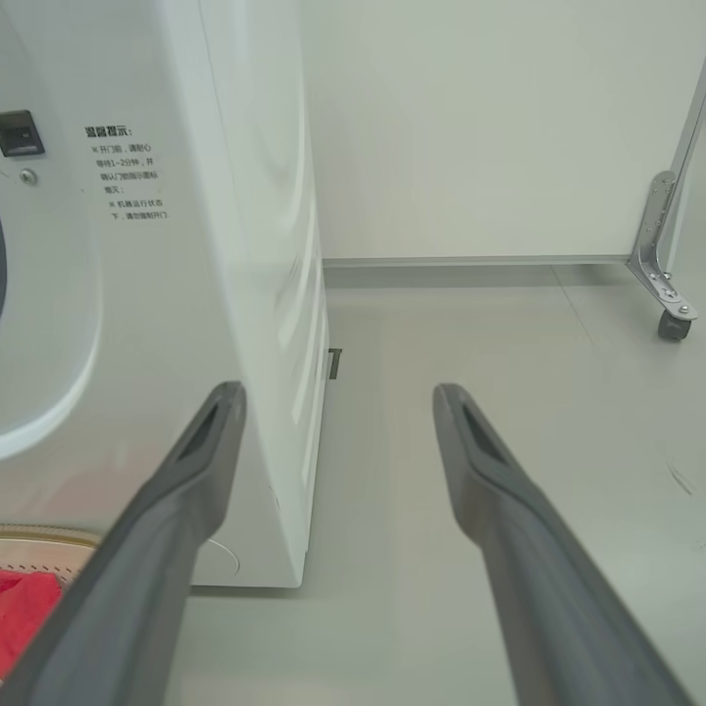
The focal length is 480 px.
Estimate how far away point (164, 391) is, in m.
0.31
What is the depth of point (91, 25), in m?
0.19
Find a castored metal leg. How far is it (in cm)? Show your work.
Position in the image: (645, 258)
Endpoints: (648, 195), (669, 339)
Size in the image = sqrt((669 - 648)^2 + (339 - 195)^2) = 146 px
True size: about 24.4 cm
Depth = focal length * true size / size in the image = 480 * 24.4 / 146 = 80.2 cm
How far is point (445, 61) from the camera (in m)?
0.69
